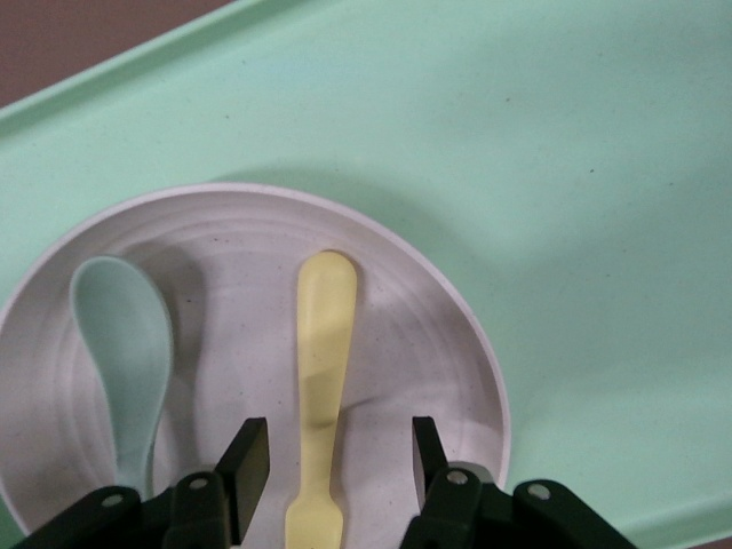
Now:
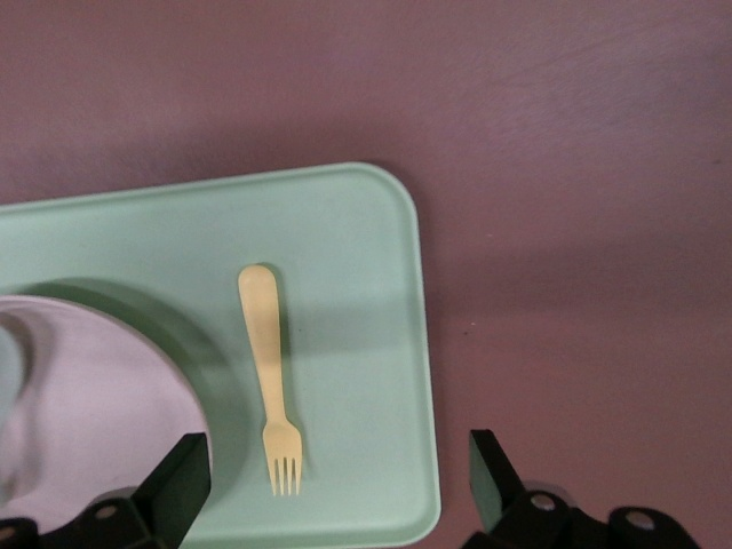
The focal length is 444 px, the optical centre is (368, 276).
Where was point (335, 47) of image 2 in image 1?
out of view
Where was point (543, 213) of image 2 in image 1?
out of view
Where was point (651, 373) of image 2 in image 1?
out of view
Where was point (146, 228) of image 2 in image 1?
[327, 59]
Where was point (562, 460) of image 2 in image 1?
out of view
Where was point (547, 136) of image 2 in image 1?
out of view
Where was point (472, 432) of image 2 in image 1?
on the gripper
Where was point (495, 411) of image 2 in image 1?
out of view
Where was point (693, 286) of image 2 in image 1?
out of view
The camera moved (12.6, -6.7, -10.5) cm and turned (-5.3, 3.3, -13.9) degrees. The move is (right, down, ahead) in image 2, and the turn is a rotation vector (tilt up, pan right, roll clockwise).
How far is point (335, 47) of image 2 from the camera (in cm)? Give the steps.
Match in image 1: out of view, so can't triangulate
Depth by eye ≈ 22.4 cm
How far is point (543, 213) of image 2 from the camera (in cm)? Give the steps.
Match in image 1: out of view, so can't triangulate
Depth by eye ≈ 24.6 cm
